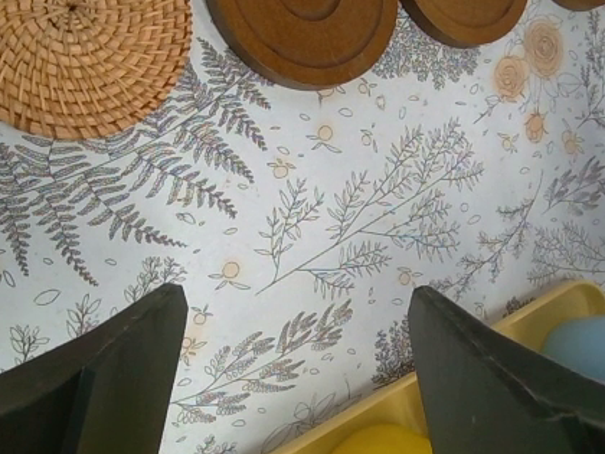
point <126, 336>-point <277, 30> closer to camera - point <126, 336>
direct distance point <126, 336>–point <38, 43> - 17.2 cm
point <38, 43> camera range - 22.7 cm
point <597, 260> depth (from camera) - 40.9 cm
